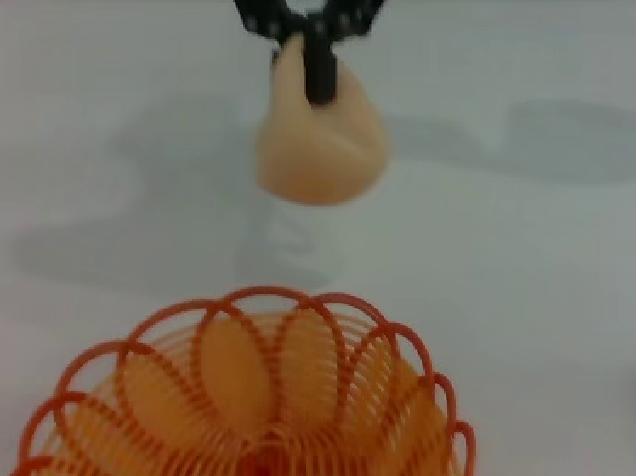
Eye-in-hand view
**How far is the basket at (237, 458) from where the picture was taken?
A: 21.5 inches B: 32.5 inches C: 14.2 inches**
C

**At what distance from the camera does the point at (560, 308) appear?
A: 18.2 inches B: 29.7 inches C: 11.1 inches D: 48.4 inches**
A

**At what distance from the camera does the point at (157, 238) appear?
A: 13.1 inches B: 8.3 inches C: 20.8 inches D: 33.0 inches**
C

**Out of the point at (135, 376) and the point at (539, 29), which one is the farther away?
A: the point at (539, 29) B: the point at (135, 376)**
A

